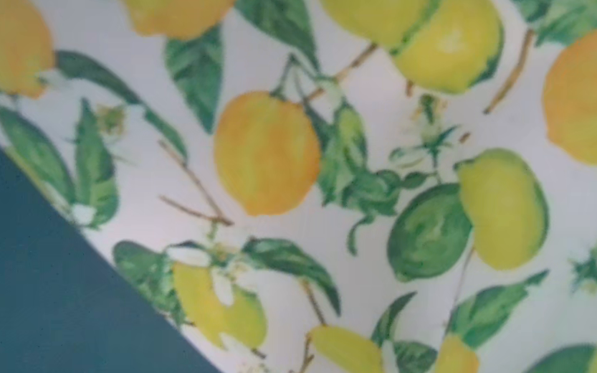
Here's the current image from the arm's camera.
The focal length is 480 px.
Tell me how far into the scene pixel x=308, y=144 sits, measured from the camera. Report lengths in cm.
11 cm.

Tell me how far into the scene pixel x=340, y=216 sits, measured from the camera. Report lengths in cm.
12 cm.

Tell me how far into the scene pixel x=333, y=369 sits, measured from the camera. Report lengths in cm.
13 cm.

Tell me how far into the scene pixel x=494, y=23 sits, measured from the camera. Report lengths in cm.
8 cm.

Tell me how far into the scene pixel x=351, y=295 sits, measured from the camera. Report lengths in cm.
12 cm.

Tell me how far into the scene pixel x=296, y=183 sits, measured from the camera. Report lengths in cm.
12 cm.

